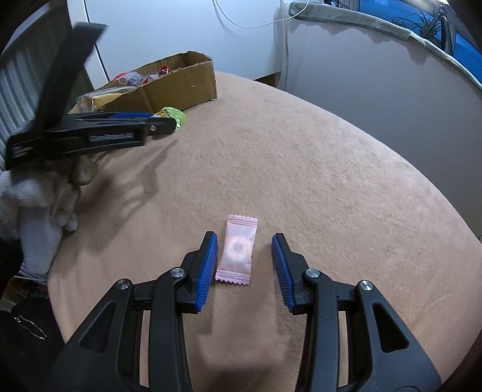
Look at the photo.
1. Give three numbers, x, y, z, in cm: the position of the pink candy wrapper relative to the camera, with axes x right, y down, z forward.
(-0.5, 4.7, 11.5)
